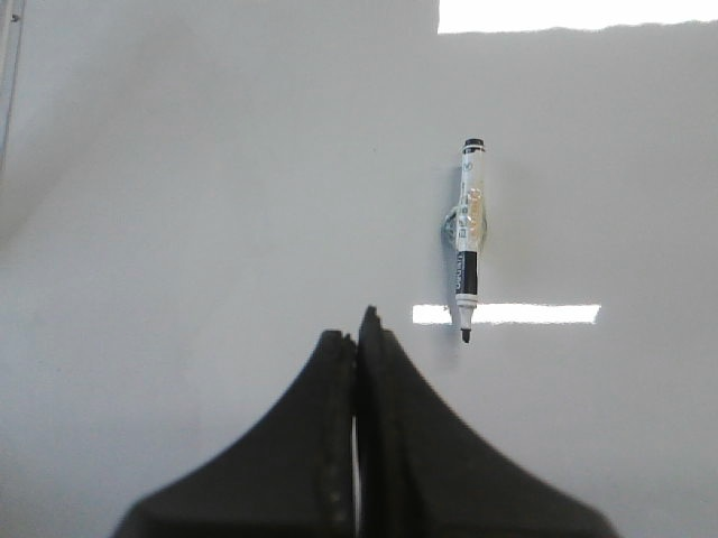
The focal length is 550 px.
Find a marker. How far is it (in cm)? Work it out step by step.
Position in the image: (469, 210)
Edges: (464, 341), (473, 139)
Apparent size = sqrt((473 - 464)^2 + (341 - 139)^2) = 202 px
Real size ≈ 13.5 cm
Depth = focal length * real size / apparent size = 550 * 13.5 / 202 = 36.8 cm
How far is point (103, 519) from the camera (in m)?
0.35
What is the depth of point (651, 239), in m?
0.38
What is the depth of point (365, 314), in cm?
36.9
